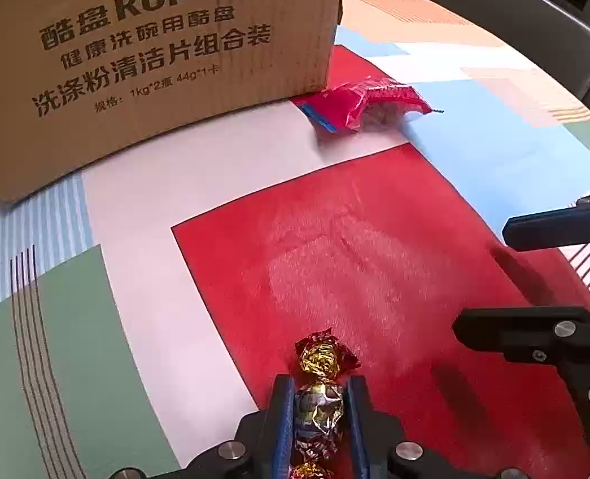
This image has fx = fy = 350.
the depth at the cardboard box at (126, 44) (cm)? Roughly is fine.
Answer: That's 14 cm.
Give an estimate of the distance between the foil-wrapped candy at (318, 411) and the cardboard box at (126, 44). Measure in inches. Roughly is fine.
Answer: My estimate is 7 in.
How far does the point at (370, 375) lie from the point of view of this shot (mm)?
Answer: It's about 125 mm away.
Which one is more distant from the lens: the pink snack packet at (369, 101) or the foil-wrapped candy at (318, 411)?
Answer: The farther one is the pink snack packet.
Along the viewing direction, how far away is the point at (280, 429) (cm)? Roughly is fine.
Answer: Depth: 8 cm.
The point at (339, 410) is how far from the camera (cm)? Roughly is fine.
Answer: I'd say 10 cm.
